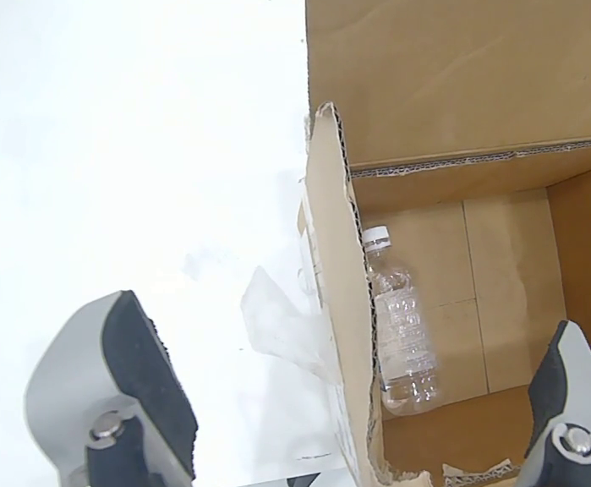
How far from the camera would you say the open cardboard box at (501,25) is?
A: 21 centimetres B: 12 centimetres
A

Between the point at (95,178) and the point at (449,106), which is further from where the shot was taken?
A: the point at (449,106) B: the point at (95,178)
B

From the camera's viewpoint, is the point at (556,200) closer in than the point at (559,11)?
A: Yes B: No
B

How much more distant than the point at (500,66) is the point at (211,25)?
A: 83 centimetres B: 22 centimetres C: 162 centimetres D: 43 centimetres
B

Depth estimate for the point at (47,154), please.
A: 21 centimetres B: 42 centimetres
B

